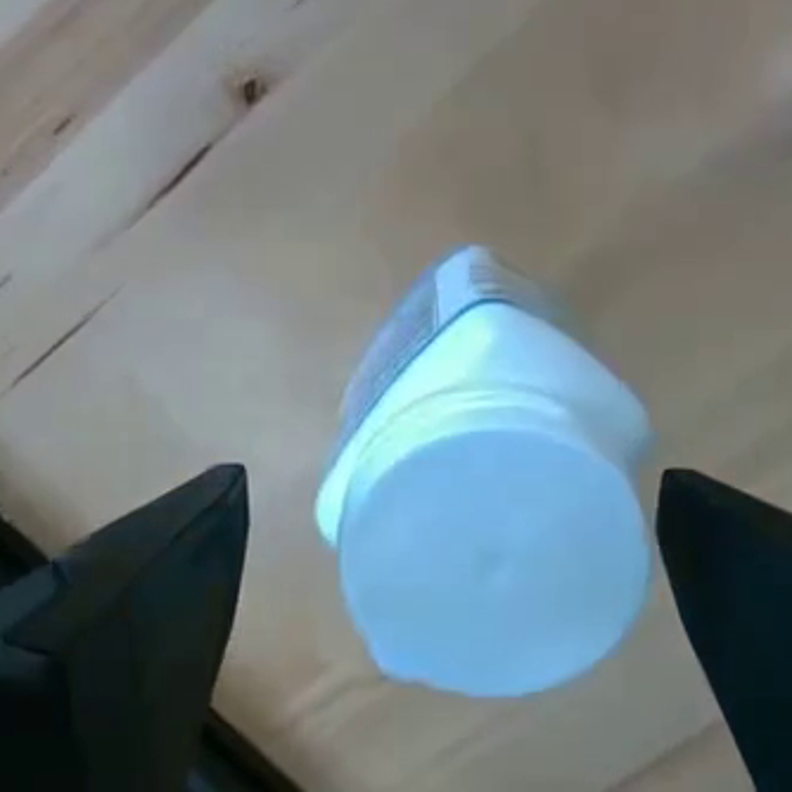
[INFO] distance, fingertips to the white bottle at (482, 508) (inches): 0.9
